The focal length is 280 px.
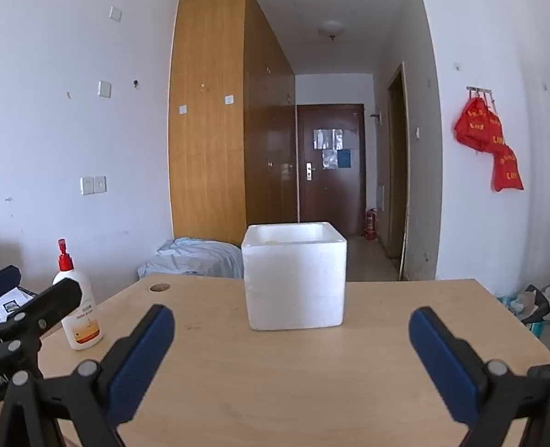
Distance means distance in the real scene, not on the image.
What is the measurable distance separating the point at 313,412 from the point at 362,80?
4385mm

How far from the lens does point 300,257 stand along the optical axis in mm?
450

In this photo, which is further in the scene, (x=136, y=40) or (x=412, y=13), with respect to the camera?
(x=412, y=13)

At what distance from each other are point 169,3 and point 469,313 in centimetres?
251.1

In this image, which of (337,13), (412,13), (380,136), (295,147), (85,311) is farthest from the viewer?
(295,147)

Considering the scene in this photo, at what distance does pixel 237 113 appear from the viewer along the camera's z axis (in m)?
1.758

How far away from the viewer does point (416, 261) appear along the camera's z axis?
198.6 cm

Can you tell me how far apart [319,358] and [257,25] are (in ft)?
7.978

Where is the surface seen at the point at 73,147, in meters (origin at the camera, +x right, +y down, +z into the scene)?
(-0.977, -0.366, 1.067)

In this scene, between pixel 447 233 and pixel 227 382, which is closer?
pixel 227 382

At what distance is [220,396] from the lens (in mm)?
314

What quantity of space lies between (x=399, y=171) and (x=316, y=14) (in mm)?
1857

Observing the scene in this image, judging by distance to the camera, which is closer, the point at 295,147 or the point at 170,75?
the point at 170,75

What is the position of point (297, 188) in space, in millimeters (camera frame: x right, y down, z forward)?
(333, -517, 4212)

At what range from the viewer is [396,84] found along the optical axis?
2.477m

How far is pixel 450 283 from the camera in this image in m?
0.600

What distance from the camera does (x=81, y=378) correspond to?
0.060 metres

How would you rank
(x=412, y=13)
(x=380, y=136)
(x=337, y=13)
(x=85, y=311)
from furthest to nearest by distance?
(x=380, y=136) > (x=337, y=13) > (x=412, y=13) > (x=85, y=311)

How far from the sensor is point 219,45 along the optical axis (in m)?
1.689

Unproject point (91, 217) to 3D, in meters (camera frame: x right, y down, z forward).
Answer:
(-0.939, -0.032, 1.223)

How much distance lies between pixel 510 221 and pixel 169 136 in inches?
96.50

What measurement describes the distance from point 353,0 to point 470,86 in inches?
50.18

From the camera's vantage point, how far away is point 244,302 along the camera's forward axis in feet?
1.961
